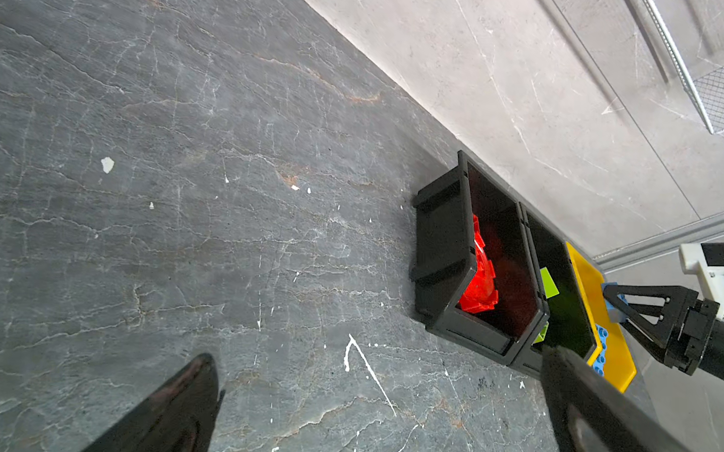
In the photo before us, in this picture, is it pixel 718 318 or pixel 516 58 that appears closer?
pixel 718 318

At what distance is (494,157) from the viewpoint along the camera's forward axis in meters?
0.641

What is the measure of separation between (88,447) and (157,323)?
0.474ft

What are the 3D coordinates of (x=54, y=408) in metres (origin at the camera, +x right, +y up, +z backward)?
(-0.138, -0.076, -0.172)

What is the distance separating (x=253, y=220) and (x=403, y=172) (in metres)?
0.213

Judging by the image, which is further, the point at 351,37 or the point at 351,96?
the point at 351,37

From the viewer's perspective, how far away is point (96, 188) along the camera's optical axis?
210 millimetres

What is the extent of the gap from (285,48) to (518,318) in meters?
0.375

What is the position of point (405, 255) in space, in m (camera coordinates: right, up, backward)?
(0.048, -0.028, -0.364)

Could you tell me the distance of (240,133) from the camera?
287 mm

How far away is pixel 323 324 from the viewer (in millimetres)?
271

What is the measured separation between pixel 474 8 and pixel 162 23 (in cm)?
38.5

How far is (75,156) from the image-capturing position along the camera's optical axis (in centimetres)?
20.9

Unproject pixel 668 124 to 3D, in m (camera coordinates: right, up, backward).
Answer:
(0.545, 0.168, -0.541)

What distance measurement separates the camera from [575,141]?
58.9 centimetres

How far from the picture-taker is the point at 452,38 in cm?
47.1

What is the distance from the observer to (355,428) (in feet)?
0.838

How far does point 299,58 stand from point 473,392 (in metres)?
0.385

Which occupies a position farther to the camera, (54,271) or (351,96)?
(351,96)

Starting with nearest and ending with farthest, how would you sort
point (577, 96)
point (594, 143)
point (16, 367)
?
1. point (16, 367)
2. point (577, 96)
3. point (594, 143)

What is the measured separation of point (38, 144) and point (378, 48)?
0.422 meters

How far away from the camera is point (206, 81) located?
11.25 inches

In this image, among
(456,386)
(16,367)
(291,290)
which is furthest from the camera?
(456,386)
